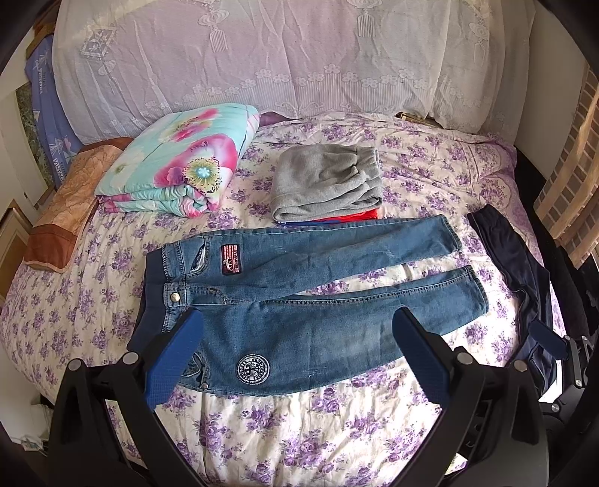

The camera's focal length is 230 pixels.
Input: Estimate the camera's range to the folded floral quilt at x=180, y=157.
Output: 47.5 centimeters.
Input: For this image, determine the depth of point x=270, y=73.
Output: 57.6 centimeters.
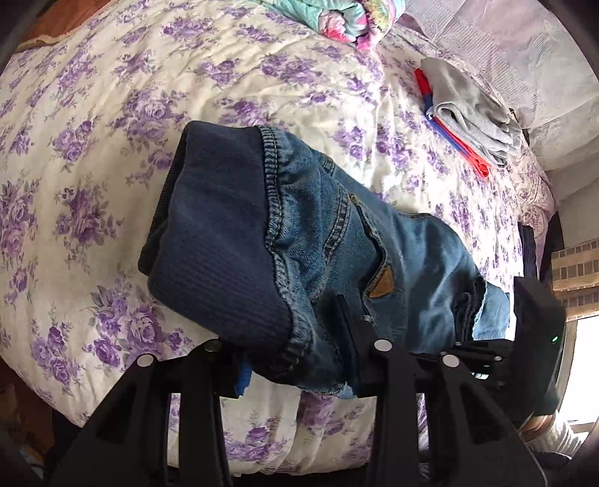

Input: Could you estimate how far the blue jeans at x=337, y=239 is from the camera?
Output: 12.5 centimeters.
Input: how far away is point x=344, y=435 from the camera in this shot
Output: 15.3 centimeters.
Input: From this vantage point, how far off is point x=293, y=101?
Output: 19.2 centimeters.
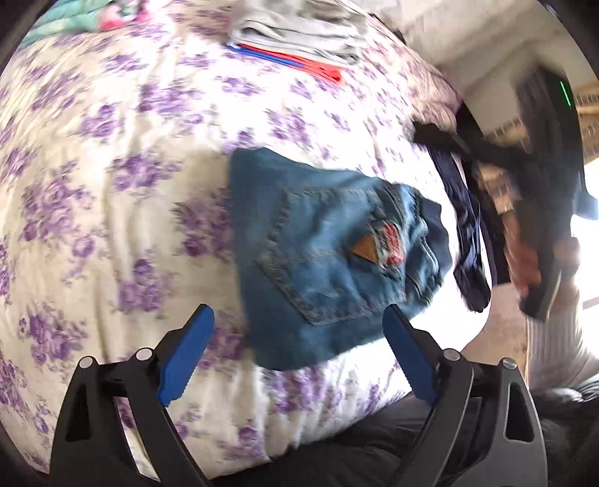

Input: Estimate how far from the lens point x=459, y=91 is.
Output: 61.5 centimeters.
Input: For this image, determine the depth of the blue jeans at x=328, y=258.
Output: 15.7 centimeters.
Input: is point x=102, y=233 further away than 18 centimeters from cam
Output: No.
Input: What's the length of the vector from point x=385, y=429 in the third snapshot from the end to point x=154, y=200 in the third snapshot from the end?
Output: 67.4 centimeters.
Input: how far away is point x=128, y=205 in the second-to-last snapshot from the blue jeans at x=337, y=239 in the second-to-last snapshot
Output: 13.6 centimeters.
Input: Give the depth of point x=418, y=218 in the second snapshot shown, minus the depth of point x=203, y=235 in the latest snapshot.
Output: 6.8 centimeters.
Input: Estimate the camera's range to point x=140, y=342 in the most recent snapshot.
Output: 10.6 centimeters.
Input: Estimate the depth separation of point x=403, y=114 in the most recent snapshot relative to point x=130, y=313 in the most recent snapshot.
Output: 37.9 centimeters.
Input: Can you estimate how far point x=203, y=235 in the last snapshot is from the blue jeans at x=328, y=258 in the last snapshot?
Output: 8.8 centimeters.
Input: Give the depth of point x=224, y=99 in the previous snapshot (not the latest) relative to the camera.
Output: 16.5 centimeters.
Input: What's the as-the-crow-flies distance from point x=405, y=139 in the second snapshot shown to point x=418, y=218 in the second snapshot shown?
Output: 12.6 centimeters.
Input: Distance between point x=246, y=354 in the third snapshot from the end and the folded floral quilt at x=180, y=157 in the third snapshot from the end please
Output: 45.7 centimeters.
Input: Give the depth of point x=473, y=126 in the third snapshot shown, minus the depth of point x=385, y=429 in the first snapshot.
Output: 36.6 centimeters.
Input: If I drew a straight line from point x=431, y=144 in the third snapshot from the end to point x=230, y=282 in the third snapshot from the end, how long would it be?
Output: 69.5 centimeters.
